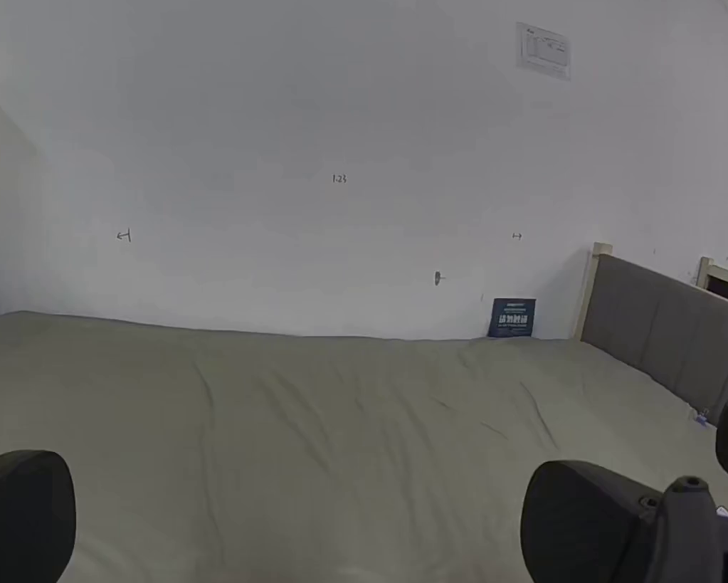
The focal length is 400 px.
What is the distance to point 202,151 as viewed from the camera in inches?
40.67

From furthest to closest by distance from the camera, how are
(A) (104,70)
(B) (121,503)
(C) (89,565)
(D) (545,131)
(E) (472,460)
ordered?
(D) (545,131) → (A) (104,70) → (E) (472,460) → (B) (121,503) → (C) (89,565)

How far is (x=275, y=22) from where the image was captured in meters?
0.964

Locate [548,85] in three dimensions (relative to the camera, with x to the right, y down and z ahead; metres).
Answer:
(0.640, -0.672, 1.162)

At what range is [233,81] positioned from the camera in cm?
99.3

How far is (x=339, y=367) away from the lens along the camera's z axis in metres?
0.988

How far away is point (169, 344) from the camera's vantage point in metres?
0.977

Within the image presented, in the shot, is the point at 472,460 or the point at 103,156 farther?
the point at 103,156

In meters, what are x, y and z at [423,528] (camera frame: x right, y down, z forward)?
(0.095, 0.343, 0.524)

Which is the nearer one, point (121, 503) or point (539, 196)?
point (121, 503)

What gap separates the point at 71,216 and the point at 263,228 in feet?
2.019

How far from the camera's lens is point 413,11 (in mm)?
1023

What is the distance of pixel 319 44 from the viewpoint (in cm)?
100.8

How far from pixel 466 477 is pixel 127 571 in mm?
535

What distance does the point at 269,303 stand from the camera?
3.912 ft

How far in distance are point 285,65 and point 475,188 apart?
2.233 ft

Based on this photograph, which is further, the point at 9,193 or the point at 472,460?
the point at 9,193

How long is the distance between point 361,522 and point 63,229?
3.823ft

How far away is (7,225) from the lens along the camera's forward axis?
952mm

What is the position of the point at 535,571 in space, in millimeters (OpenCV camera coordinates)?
(43, 65, 76)

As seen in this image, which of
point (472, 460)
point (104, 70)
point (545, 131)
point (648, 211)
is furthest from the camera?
point (648, 211)

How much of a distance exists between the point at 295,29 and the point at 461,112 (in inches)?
21.65

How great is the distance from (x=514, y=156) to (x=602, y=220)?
45.5cm
